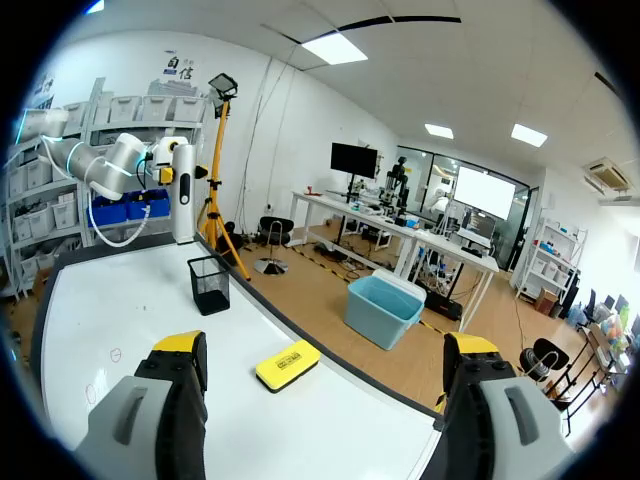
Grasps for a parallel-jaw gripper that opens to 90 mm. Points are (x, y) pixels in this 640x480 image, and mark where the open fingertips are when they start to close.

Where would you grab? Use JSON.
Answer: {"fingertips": [[269, 355], [307, 385]]}

